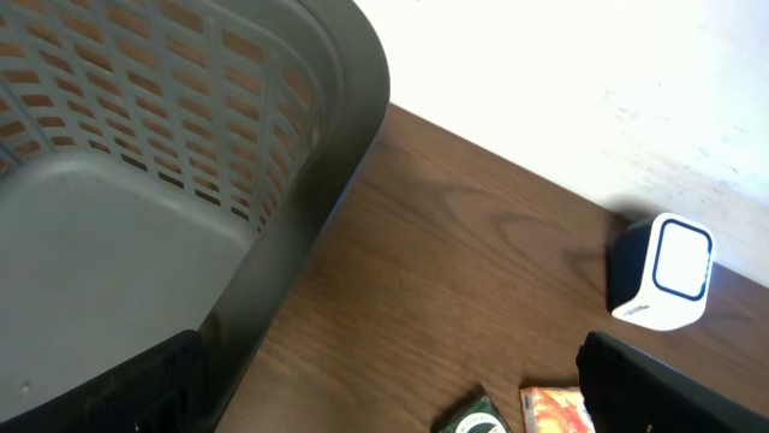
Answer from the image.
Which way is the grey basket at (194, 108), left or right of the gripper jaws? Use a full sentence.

To reach the grey basket at (194, 108), the hand has to go left.

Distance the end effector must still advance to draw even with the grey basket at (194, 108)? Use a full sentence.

Counting only the direction the gripper points, the grey basket at (194, 108) is ahead of the jaw tips by 20 centimetres.

